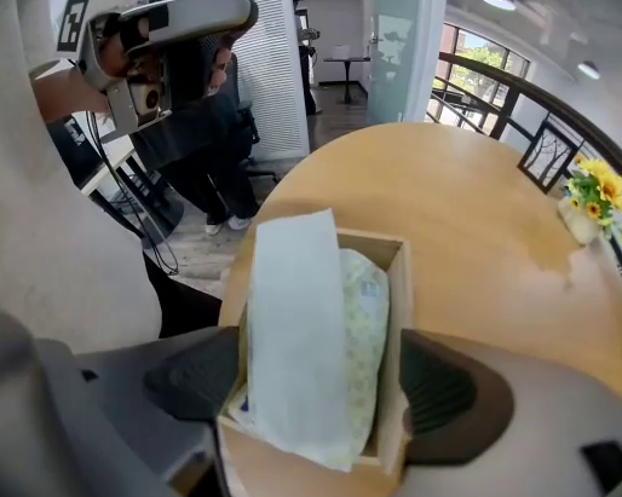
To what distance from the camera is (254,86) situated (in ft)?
3.499

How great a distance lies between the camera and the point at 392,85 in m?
1.261

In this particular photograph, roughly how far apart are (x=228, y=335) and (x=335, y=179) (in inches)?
11.32

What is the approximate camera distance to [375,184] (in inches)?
11.35

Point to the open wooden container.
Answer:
(399, 298)

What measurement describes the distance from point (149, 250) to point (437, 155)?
1.858 m

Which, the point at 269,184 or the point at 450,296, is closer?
the point at 450,296

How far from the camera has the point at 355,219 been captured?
255 millimetres

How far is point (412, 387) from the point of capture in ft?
0.226

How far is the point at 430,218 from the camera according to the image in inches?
9.63

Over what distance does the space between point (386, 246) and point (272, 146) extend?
170.6cm

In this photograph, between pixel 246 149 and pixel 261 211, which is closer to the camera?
pixel 261 211

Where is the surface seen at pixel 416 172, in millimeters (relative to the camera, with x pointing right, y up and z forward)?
(200, 143, 298)

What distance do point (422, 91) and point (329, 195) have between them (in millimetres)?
1585

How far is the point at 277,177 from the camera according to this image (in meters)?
1.429

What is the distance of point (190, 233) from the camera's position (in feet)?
4.212

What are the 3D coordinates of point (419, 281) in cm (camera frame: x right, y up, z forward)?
(13.3, -4.1, 20.3)

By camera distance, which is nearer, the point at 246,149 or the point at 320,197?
the point at 320,197
